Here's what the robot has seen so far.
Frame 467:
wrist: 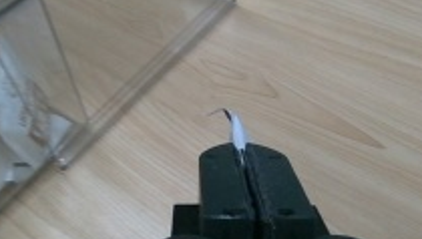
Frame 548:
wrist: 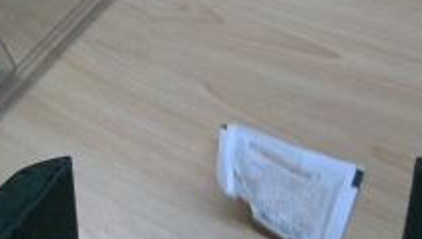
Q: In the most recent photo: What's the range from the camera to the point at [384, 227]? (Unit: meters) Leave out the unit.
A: 0.183
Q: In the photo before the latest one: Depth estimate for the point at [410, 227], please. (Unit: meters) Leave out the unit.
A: 0.228
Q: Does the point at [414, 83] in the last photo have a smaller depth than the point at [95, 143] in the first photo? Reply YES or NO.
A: YES.
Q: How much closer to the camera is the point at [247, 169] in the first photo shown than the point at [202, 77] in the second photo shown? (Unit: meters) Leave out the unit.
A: 0.139
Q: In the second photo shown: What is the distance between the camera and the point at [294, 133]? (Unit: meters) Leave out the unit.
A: 0.215
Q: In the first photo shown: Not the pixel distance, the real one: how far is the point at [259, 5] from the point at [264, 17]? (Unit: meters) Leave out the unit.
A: 0.014
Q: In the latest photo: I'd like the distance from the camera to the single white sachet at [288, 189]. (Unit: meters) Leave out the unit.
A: 0.189
